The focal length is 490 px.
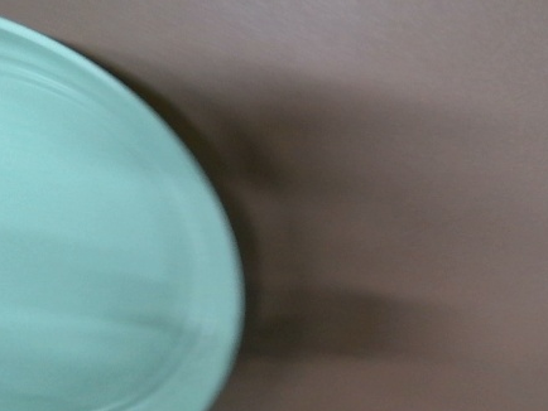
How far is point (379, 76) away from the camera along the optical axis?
188mm

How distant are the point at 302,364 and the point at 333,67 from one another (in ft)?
0.440

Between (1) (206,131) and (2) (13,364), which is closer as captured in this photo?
(1) (206,131)

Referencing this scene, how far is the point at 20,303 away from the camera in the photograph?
0.710ft

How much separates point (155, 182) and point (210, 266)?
39 millimetres

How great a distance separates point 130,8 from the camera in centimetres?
18.5

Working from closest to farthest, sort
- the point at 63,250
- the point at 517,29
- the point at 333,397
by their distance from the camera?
the point at 517,29 < the point at 63,250 < the point at 333,397

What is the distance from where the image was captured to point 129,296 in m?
0.213

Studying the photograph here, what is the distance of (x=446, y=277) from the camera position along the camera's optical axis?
21.2 centimetres

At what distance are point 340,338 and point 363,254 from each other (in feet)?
0.143

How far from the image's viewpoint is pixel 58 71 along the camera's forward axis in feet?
0.585

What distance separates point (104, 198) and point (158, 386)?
8.7 cm

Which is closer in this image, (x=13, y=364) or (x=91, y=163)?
(x=91, y=163)

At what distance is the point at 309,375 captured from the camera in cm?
22.8

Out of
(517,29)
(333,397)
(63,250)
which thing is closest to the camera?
(517,29)

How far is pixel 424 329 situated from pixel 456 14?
0.135m

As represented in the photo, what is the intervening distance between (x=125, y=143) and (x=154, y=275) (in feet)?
0.184

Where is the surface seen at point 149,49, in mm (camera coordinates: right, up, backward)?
(-45, 56, -188)

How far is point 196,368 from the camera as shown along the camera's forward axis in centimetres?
20.7

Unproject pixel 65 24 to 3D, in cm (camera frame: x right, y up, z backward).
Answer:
(-7.3, 6.4, -18.7)

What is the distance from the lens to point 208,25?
0.185 meters

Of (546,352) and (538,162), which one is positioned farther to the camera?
(546,352)

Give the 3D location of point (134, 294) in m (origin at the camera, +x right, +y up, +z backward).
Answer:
(-0.059, -0.038, -0.213)
